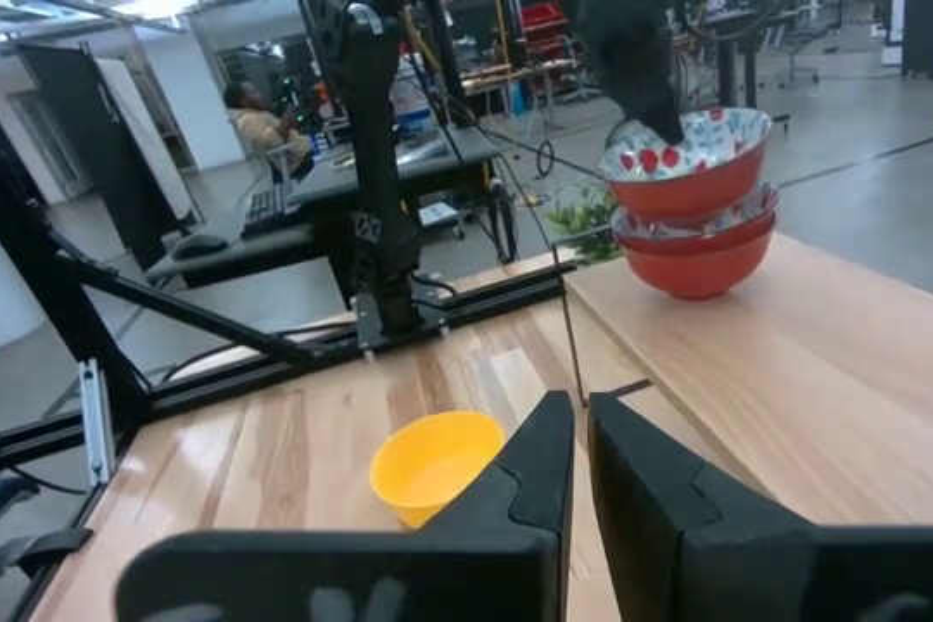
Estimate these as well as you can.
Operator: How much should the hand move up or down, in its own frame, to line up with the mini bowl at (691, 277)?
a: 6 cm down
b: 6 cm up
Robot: a
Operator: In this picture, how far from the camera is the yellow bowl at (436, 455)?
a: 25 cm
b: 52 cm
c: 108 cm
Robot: b
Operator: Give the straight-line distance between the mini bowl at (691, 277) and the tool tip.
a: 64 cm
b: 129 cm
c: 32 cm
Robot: c
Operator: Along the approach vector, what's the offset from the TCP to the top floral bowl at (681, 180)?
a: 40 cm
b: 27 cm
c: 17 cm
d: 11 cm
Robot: b
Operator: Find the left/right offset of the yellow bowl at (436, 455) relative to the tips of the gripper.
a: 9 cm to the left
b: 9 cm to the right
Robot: a
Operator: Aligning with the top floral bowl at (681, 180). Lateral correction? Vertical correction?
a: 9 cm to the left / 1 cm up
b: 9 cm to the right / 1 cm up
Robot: b
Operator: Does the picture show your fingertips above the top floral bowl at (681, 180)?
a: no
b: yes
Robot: a
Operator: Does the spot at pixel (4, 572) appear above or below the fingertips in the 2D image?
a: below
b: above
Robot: a
